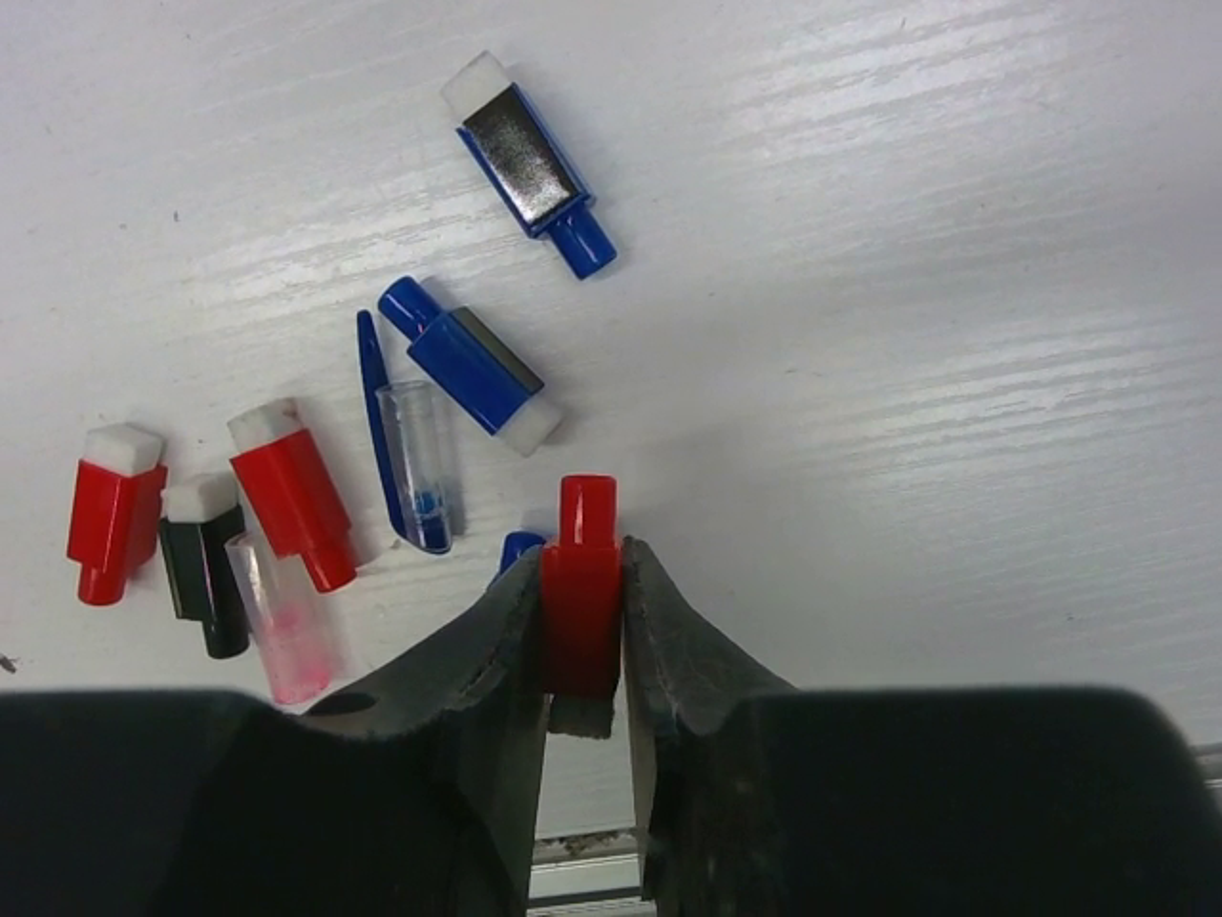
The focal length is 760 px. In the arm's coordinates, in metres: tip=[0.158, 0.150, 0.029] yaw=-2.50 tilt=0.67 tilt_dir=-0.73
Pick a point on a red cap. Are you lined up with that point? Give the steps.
Red cap: pixel (579, 583)
Where the gripper would land if lowered vertically: (587, 561)
Offset right in the image: about 0.003 m
Offset up in the image: about 0.004 m
Image right, in the arm's axes = (cos(yaw), sin(yaw)) = (cos(-2.50), sin(-2.50)) = (-0.801, -0.598)
Image up, in the arm's axes = (-sin(yaw), cos(yaw)) = (0.598, -0.801)
Move = offset right * image right + offset up * image up = 0.003 * (-0.801, -0.598) + 0.004 * (0.598, -0.801) = (0.000, -0.005) m
New position = tip + move = (0.158, 0.150) + (0.000, -0.005) = (0.158, 0.145) m
Distance to move = sqrt(0.000^2 + (-0.005)^2) = 0.005 m
Lined up (within 0.02 m)? 0.005 < 0.02, so yes
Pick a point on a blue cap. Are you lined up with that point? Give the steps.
Blue cap: pixel (405, 304)
Where the gripper would land if lowered vertically: (587, 561)
Offset right in the image: about -0.033 m
Offset up in the image: about 0.050 m
Image right, in the arm's axes = (cos(yaw), sin(yaw)) = (cos(-2.50), sin(-2.50)) = (-0.801, -0.598)
Image up, in the arm's axes = (-sin(yaw), cos(yaw)) = (0.598, -0.801)
Move = offset right * image right + offset up * image up = -0.033 * (-0.801, -0.598) + 0.050 * (0.598, -0.801) = (0.056, -0.020) m
New position = tip + move = (0.158, 0.150) + (0.056, -0.020) = (0.214, 0.130) m
Distance to move = sqrt(0.056^2 + (-0.020)^2) = 0.059 m
Lined up (within 0.02 m)? 0.059 >= 0.02, so no
